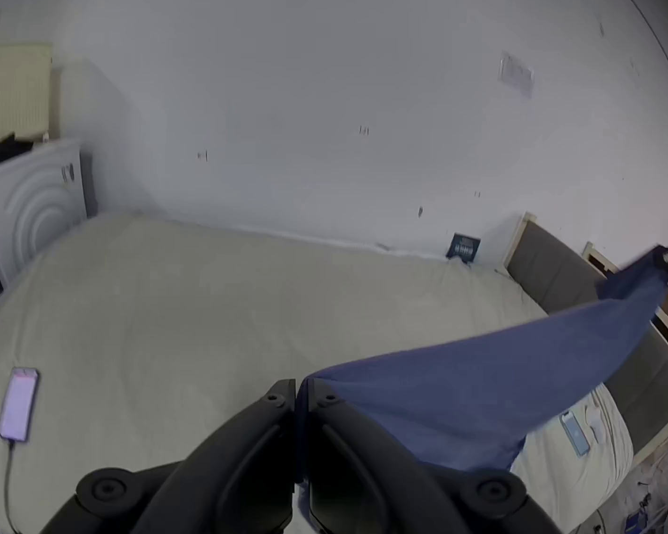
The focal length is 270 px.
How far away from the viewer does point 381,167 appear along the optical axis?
3.492ft

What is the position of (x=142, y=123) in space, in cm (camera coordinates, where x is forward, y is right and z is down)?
(84.3, -80.5, -62.9)

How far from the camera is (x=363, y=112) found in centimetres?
94.7

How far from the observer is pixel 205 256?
0.774 m

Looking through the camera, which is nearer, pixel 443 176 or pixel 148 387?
pixel 148 387

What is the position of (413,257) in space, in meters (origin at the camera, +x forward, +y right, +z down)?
(1.128, 0.343, -0.040)

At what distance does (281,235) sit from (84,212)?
38.39 inches

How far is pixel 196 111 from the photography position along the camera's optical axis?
2.834 feet

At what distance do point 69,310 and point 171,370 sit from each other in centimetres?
33.6

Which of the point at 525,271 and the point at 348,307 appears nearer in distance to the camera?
the point at 348,307

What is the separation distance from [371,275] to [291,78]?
0.803 metres

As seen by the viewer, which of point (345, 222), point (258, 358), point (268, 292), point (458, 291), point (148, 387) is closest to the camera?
point (148, 387)

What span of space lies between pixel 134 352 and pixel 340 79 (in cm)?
109.9

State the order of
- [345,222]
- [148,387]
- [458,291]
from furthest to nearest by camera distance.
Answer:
1. [345,222]
2. [458,291]
3. [148,387]

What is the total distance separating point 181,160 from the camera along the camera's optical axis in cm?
95.5

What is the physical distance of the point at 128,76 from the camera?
2.358 ft

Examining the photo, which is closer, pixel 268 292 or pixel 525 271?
pixel 268 292

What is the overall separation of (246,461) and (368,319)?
66.8cm

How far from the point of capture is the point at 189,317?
549 mm

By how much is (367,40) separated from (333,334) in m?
1.064

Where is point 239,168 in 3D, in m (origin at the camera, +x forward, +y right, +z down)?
(1.006, -0.382, -0.407)

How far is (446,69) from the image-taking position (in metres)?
0.866

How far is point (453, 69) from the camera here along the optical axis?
2.835 ft
